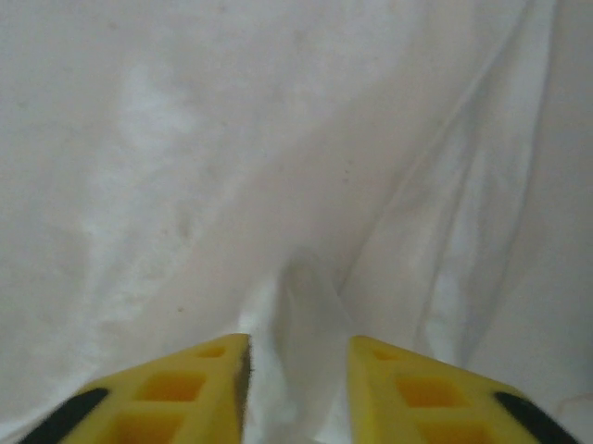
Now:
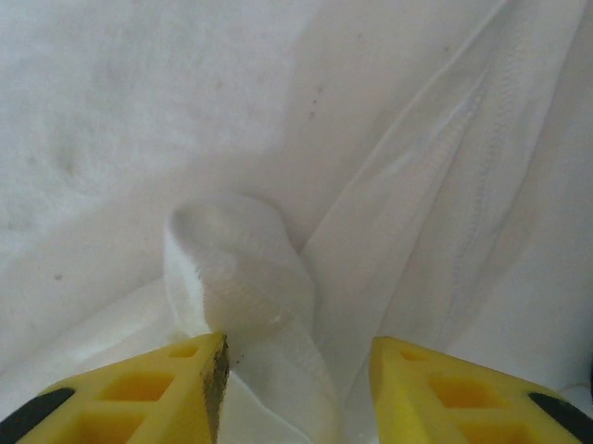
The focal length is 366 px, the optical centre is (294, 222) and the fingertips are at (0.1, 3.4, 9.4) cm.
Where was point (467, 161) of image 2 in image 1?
[468, 200]
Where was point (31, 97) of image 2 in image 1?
[163, 192]
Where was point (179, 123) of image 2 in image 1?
[254, 197]
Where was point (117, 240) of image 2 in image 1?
[217, 281]
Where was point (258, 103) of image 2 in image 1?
[307, 177]
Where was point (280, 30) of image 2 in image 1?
[318, 127]
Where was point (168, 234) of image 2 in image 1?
[251, 274]
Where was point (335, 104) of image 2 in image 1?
[362, 171]
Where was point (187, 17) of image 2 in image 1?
[256, 128]
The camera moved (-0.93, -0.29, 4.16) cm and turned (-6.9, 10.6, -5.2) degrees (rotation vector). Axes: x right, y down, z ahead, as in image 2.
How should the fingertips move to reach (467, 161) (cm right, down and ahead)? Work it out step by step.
In image 1: (468, 200)
Lens distortion: small
With the camera's turn undone = (468, 200) rotated by (6.9, -10.6, 5.2) degrees = (395, 170)
Disparity in x = 395 - 467 = -72 px
Pixels from centre = 395 - 294 = 101 px
Depth = (focal length * move right - pixels from centre * move ahead) / disparity = (366 * (-0.93) - 101 * 4.16) / (-72) = (-340.38 - 420.16) / (-72) = -760.54 / (-72) = 10.6 cm
Right of the camera = (x - centre x) * depth / focal length = (467 - 294) * 10.6 / 366 = 5.0 cm
Down from the camera = (y - centre y) * depth / focal length = (161 - 222) * 10.6 / 366 = -1.8 cm
Offset = (right, down, depth) - fingertips = (5.0, -1.8, 10.6) - (0.1, 3.4, 9.4) = (4.9, -5.2, 1.2) cm
Would closing now pinch that exact spot? no
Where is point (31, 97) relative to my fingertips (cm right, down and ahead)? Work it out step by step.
In image 1: (163, 192)
Lens distortion: small
With the camera's turn undone = (163, 192) rotated by (6.9, -10.6, 5.2) degrees = (82, 126)
Disparity in x = 82 - 31 = 51 px
Pixels from centre = 82 - 294 = -212 px
Depth = (focal length * move right - pixels from centre * move ahead) / disparity = (366 * (-0.93) - (-212) * 4.16) / 51 = (-340.38 - (-881.92)) / 51 = 541.54 / 51 = 10.6 cm
Right of the camera ~ -7.8 cm
Down from the camera ~ -3.7 cm
Offset = (right, down, depth) - fingertips = (-7.8, -3.7, 10.6) - (0.1, 3.4, 9.4) = (-7.9, -7.1, 1.2) cm
Would closing now pinch that exact spot? no
